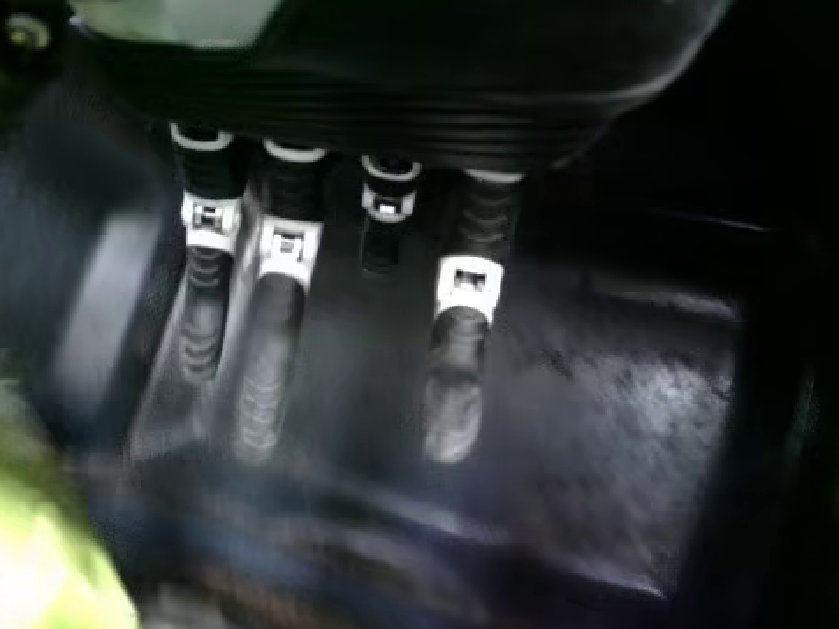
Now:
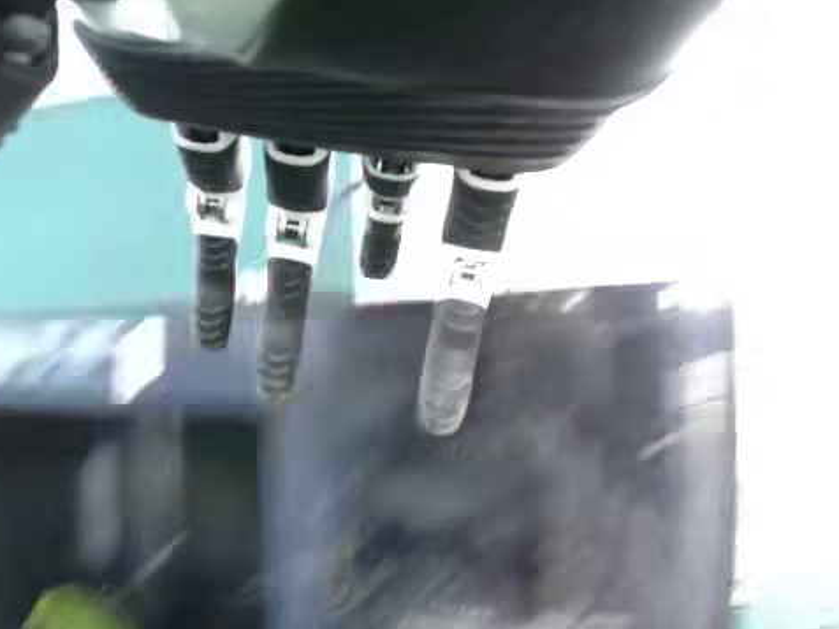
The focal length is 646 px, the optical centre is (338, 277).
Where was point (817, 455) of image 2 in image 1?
out of view
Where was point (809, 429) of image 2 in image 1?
out of view
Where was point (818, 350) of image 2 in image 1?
out of view
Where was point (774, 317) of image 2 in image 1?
out of view
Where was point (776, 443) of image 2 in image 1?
out of view
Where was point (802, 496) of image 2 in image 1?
out of view
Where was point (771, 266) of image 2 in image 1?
out of view
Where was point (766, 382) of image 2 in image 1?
out of view
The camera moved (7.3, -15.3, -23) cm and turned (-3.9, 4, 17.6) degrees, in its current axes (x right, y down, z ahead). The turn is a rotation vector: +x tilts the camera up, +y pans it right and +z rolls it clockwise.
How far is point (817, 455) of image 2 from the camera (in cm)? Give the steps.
Match in image 1: out of view, so can't triangulate
Depth ≈ 47.5 cm
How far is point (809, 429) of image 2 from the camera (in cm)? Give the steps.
Match in image 1: out of view, so can't triangulate
Depth ≈ 48.1 cm
